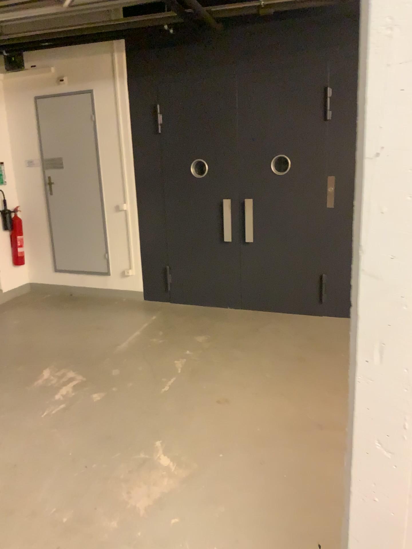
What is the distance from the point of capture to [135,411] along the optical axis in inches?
118

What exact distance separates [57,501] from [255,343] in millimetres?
2279

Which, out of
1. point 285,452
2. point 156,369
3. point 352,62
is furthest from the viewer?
point 352,62

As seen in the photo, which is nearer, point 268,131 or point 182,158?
point 268,131

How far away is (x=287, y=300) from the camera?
15.9 feet

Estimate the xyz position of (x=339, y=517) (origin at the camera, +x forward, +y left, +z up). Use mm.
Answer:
(2059, -601, -1114)

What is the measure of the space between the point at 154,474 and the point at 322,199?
3090mm

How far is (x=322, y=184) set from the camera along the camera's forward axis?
4477 mm

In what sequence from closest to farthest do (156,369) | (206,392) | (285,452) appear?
(285,452), (206,392), (156,369)

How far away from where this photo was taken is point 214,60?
4605 millimetres

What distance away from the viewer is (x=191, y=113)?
4.80 meters

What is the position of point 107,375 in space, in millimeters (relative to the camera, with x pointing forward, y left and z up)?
(3553, 757, -827)

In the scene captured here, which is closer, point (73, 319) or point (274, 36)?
point (274, 36)

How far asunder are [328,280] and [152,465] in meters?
2.84

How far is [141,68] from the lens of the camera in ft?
16.2

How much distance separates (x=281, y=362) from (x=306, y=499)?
1578 mm

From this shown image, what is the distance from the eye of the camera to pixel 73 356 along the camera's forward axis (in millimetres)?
3939

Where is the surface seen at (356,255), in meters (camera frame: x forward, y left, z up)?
(0.72, -0.24, 0.02)

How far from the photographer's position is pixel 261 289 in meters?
4.94

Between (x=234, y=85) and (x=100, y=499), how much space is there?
3851mm

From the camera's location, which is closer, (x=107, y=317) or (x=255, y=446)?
(x=255, y=446)

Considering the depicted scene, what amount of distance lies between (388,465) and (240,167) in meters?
4.20

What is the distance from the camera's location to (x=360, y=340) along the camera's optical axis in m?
0.74
